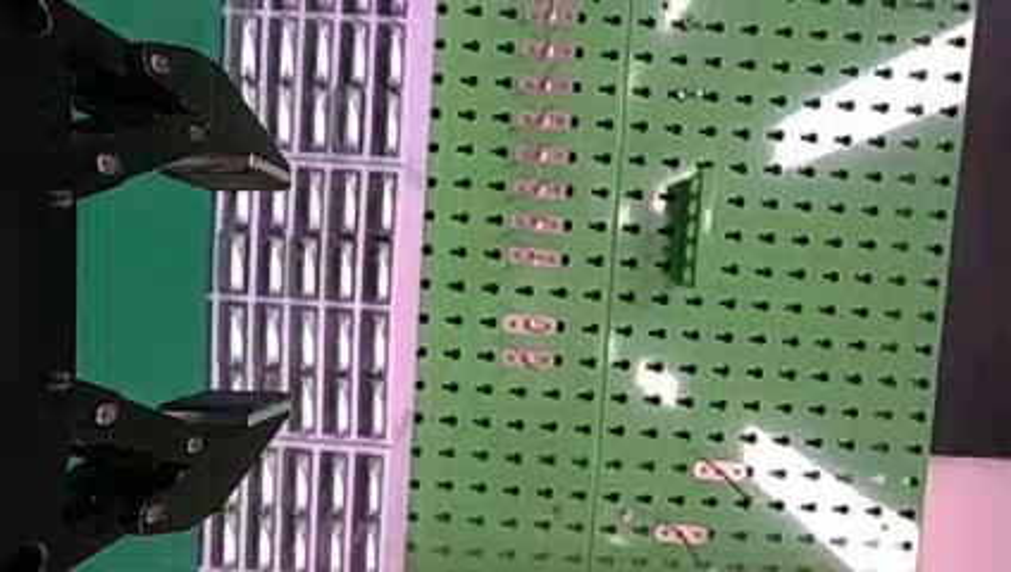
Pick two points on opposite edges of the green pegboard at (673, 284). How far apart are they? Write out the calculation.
True size ≈ 75.6 cm
Endpoints: (424, 273), (943, 298)
Apparent size = √((943 − 424)² + (298 − 273)²) = 520 px
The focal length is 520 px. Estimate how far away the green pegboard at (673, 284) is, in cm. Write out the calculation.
Distance = focal length × true size / apparent size = 520 × 75.6 / 520 = 75.6 cm
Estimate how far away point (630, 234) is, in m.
0.74
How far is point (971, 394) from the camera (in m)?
1.30
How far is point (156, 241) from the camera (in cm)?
50.2
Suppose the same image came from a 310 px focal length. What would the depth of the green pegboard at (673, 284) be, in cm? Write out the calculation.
Distance = focal length × true size / apparent size = 310 × 75.6 / 520 = 45.1 cm
